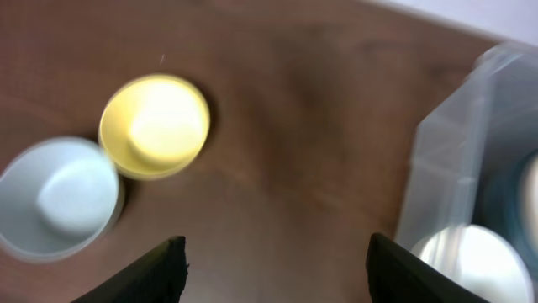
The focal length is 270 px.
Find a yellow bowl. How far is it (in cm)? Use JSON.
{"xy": [154, 126], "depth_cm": 35.0}
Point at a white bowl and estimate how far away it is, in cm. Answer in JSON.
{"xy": [60, 188], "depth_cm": 31.8}
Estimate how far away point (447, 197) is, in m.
0.239
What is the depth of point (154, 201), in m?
0.326
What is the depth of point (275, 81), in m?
0.385
